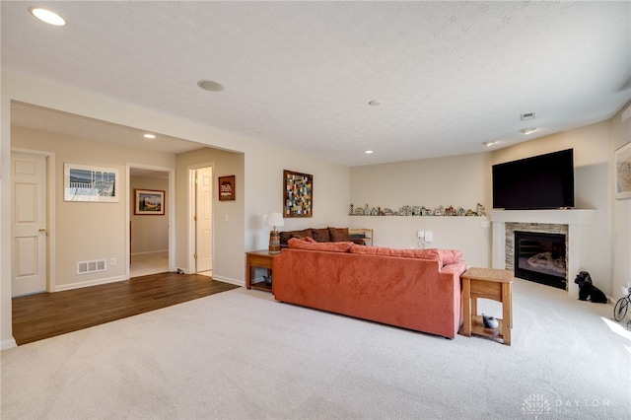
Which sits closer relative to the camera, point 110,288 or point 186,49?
point 186,49

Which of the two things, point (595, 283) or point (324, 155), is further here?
point (324, 155)

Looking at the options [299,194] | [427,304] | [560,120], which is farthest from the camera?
[299,194]

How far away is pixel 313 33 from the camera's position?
1927 mm

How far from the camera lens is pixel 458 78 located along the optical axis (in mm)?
2566

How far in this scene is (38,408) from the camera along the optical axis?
1730 millimetres

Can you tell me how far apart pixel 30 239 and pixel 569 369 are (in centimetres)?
638

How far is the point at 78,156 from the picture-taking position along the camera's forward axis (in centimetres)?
455

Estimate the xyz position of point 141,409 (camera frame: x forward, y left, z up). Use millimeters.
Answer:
(1725, 1032, -1184)

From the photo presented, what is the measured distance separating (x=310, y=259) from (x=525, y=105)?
2960 millimetres

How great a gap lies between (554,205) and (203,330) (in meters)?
5.03

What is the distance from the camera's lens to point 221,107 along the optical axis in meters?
3.31

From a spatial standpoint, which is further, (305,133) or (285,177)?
(285,177)

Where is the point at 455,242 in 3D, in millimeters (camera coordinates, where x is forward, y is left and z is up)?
(5875, -2839, -647)

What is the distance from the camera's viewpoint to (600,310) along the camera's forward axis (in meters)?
3.50

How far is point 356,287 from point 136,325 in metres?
2.30

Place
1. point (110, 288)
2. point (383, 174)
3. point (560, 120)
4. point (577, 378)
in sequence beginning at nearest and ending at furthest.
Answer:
1. point (577, 378)
2. point (560, 120)
3. point (110, 288)
4. point (383, 174)

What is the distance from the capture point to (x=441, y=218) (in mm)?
6035

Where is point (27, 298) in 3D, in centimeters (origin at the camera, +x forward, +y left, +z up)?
(395, 391, -120)

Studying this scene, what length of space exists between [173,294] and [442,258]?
11.8 ft

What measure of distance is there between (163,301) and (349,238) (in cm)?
373

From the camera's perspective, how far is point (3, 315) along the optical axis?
8.04ft

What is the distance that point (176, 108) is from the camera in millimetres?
3328
